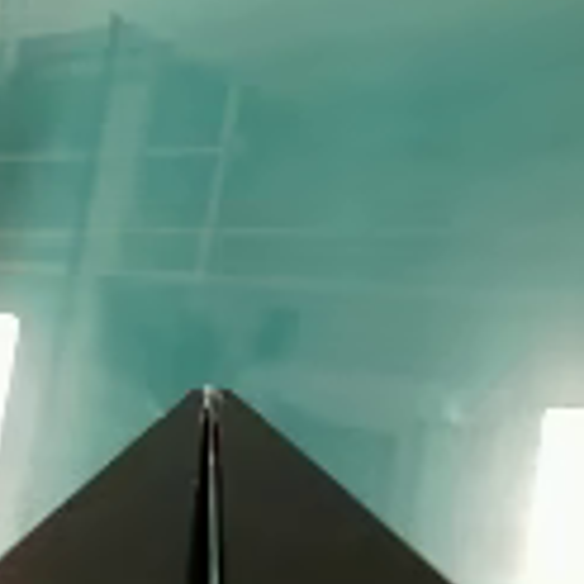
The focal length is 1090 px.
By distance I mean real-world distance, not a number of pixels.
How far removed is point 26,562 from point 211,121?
43.7 centimetres

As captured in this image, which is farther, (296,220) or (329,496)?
(296,220)

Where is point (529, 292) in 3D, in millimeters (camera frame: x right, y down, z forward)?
(89, 0, 429)

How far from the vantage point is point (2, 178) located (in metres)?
0.612

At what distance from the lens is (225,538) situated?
12.7 centimetres

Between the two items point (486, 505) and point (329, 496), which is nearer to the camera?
point (329, 496)

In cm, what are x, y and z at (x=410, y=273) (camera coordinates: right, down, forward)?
(4.8, -0.8, 45.7)

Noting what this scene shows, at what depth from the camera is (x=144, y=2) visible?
57.3 cm

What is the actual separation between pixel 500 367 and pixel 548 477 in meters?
0.044

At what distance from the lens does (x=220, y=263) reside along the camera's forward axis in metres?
0.512

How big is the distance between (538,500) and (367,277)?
0.372ft

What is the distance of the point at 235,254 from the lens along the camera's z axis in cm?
50.9

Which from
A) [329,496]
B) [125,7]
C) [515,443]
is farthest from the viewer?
[125,7]

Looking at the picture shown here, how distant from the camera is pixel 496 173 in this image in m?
0.444

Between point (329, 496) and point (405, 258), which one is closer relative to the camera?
point (329, 496)

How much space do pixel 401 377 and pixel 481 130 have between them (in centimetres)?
10.5

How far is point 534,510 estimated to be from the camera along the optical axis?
414 millimetres

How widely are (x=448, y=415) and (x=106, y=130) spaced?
0.810 feet

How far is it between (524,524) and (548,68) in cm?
17.5

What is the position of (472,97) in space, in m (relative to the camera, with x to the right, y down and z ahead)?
(0.073, -0.080, 0.456)

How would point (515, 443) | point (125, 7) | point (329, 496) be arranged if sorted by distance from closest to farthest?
point (329, 496) < point (515, 443) < point (125, 7)

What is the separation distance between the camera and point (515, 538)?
0.416 meters

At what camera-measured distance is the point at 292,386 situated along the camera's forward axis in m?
0.478
